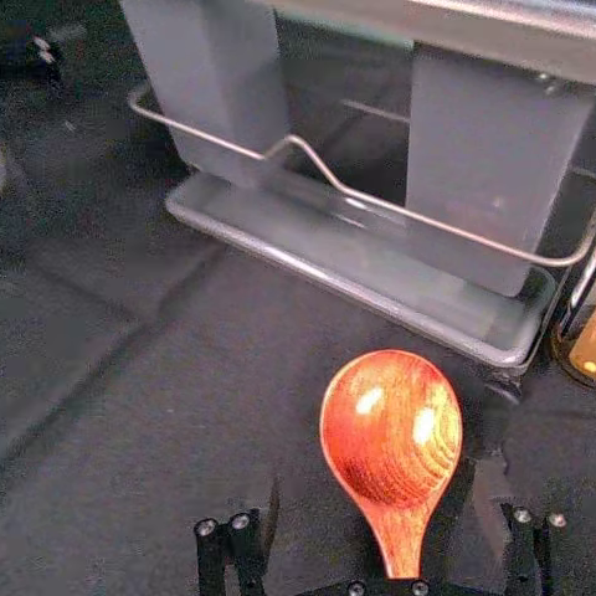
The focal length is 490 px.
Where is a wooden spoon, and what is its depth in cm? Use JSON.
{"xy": [392, 428], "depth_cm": 21.0}
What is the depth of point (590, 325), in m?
0.206
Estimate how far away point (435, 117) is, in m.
0.175
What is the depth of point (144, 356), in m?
0.261
